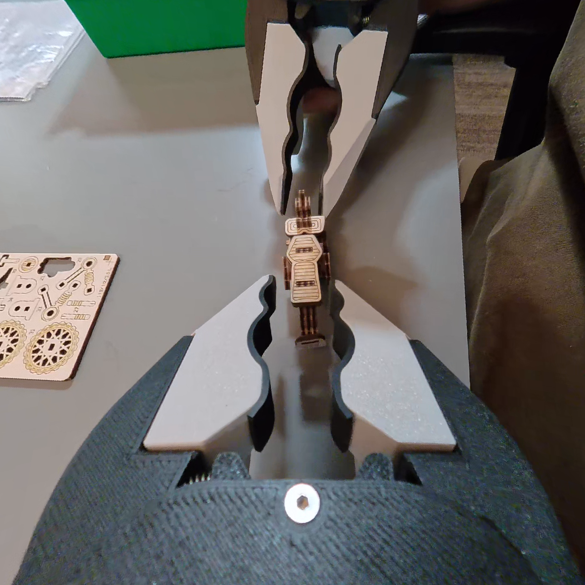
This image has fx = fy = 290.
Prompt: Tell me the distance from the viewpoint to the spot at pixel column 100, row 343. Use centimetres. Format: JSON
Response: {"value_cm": 18.8}

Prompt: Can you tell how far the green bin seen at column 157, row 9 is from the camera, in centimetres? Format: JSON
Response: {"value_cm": 31.1}

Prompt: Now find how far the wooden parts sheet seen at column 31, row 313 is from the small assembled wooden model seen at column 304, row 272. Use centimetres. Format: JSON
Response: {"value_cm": 19.0}

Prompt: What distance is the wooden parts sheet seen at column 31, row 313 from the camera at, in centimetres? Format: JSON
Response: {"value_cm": 20.2}

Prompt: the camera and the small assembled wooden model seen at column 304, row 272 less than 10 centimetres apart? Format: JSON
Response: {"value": false}

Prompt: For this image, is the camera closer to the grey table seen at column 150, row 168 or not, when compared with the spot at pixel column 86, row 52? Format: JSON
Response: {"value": true}

